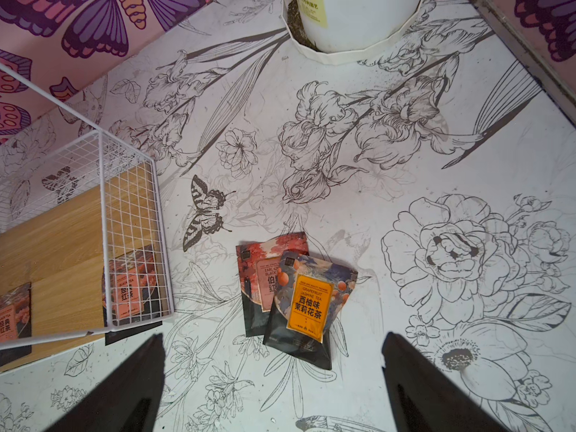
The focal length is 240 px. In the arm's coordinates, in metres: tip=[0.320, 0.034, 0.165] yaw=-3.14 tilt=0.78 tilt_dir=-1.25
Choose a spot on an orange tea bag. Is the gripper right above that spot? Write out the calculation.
Orange tea bag: at (309, 302)
Where the gripper would land: (319, 312)
Offset right in the image ≈ -0.010 m
Offset up in the image ≈ 0.008 m
Image right, in the arm's axes = (cos(yaw), sin(yaw)) = (cos(-3.14), sin(-3.14)) = (-1.000, -0.002)
Image up, in the arm's axes = (-sin(yaw), cos(yaw)) = (0.002, -1.000)
Move = offset right · image right + offset up · image up = -0.010 · (-1.000, -0.002) + 0.008 · (0.002, -1.000) = (0.010, -0.008) m
New position = tip + move = (0.320, 0.034) + (0.010, -0.008) = (0.330, 0.026) m
Distance to move = √(0.010² + (-0.008)²) = 0.013 m
Lined up (within 0.02 m)? 0.013 < 0.02, so yes
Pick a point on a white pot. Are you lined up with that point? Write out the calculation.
White pot: at (349, 27)
Where the gripper would land: (319, 312)
Offset right in the image ≈ 0.045 m
Offset up in the image ≈ 0.260 m
Image right, in the arm's axes = (cos(yaw), sin(yaw)) = (cos(-3.14), sin(-3.14)) = (-1.000, -0.002)
Image up, in the arm's axes = (-sin(yaw), cos(yaw)) = (0.002, -1.000)
Move = offset right · image right + offset up · image up = 0.045 · (-1.000, -0.002) + 0.260 · (0.002, -1.000) = (-0.044, -0.260) m
New position = tip + move = (0.320, 0.034) + (-0.044, -0.260) = (0.276, -0.226) m
Distance to move = √((-0.044)² + (-0.260)²) = 0.264 m
Lined up (within 0.02 m)? 0.264 ≥ 0.02, so no
